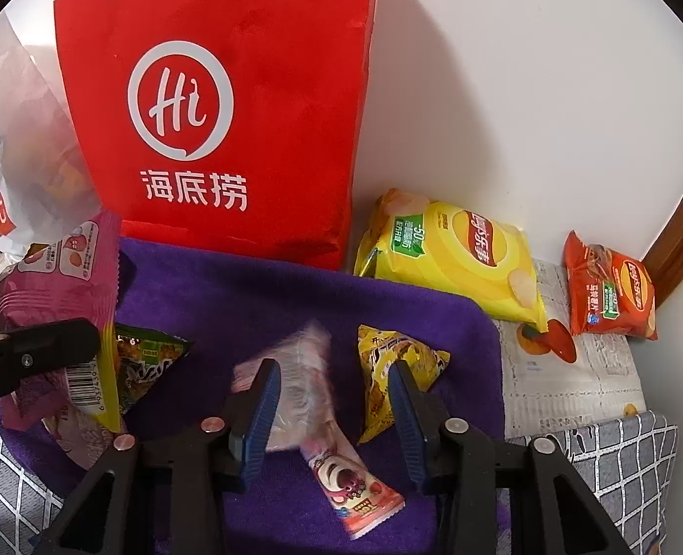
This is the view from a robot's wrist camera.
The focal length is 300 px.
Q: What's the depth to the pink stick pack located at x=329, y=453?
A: 14.3 cm
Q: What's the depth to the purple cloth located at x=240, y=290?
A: 22.9 cm
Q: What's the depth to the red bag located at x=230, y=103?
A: 14.2 cm
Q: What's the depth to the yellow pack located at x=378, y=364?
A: 16.4 cm
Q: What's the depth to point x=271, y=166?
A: 16.9 cm
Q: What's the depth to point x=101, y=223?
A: 11.5 cm
